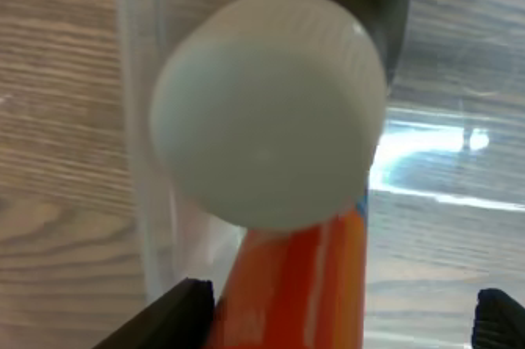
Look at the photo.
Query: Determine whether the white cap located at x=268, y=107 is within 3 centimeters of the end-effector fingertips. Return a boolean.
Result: false
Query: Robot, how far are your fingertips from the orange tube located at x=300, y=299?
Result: 1.5 centimeters
